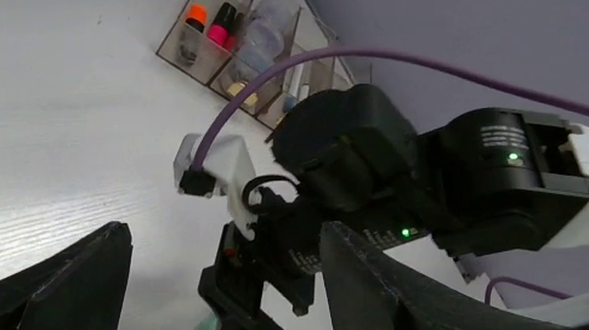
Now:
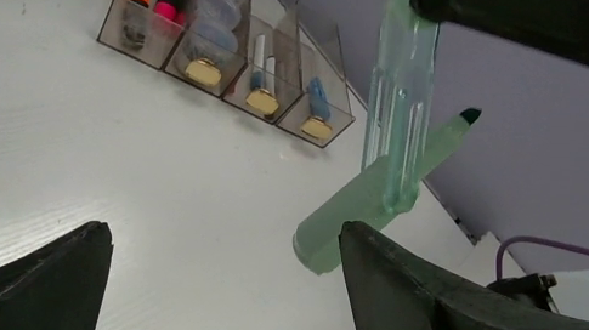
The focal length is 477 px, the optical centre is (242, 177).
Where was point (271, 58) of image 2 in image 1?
[305, 86]
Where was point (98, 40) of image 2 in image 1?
[157, 53]
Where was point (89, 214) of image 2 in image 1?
[129, 201]
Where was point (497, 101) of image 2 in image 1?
hidden
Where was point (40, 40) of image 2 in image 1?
[110, 49]
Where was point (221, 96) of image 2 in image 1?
[255, 115]
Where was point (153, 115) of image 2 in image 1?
[194, 125]
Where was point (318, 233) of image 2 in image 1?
moved
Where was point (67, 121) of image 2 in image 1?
[122, 121]
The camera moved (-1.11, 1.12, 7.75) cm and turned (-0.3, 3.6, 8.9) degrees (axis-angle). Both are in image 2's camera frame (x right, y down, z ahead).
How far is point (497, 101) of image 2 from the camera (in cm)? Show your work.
In image 1: hidden, so can't triangulate
Depth ≈ 68.9 cm
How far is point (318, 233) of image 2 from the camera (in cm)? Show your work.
In image 1: it moved, so can't triangulate
Depth ≈ 17.9 cm
